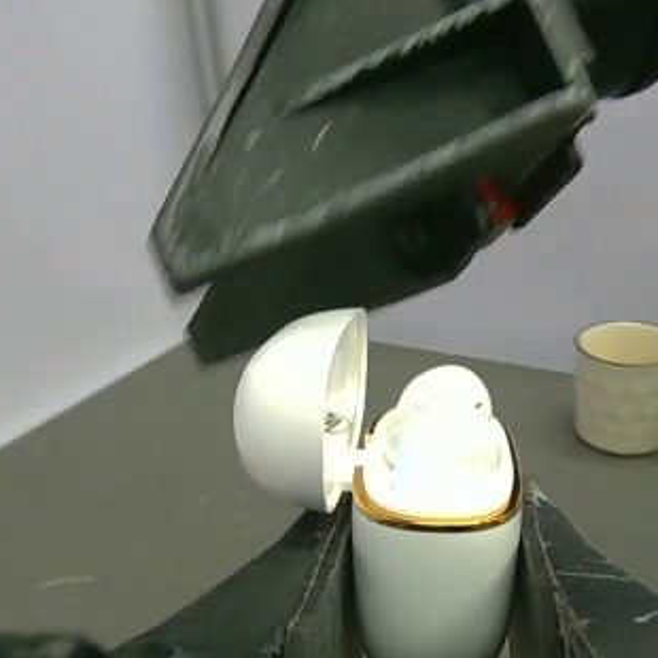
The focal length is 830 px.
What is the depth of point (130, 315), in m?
0.909
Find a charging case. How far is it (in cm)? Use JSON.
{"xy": [431, 482], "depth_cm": 10.3}
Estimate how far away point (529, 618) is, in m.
0.102
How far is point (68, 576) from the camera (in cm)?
58.0
